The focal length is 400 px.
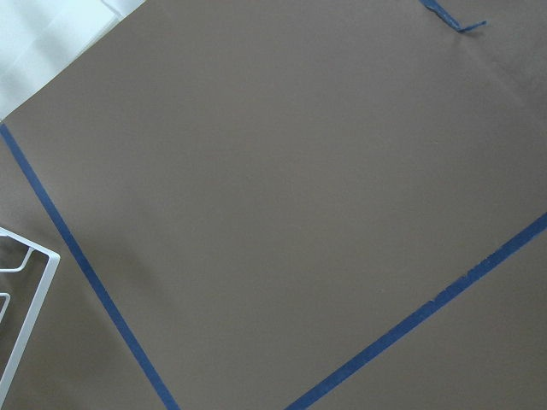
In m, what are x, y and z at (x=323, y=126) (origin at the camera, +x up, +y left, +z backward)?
(0.072, -0.044, -0.357)

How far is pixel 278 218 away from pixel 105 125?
0.20 m

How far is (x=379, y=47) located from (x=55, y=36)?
1.386 ft

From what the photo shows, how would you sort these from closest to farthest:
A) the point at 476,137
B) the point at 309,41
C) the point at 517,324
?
the point at 517,324
the point at 476,137
the point at 309,41

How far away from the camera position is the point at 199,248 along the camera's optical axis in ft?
1.19

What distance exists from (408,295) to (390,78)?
0.19m

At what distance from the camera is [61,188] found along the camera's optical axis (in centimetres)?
39.4

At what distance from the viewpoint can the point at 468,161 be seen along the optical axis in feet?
1.09

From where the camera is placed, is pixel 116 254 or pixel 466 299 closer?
pixel 466 299

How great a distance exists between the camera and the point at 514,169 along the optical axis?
1.067 ft

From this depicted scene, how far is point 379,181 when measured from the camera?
342 mm

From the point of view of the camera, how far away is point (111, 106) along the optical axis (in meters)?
0.40

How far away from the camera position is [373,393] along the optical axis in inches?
12.65

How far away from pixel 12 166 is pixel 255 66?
10.58 inches

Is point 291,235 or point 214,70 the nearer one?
point 291,235

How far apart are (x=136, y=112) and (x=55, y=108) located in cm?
9.1

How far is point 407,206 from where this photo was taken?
0.34 metres

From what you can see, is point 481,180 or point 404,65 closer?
point 481,180

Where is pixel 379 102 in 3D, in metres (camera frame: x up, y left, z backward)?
(0.092, -0.093, -0.351)

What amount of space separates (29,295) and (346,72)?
367 mm

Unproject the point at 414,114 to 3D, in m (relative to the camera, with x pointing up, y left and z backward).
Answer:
(0.081, -0.122, -0.345)

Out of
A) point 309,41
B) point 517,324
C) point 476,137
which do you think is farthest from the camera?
point 309,41

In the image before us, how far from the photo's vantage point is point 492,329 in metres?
0.31
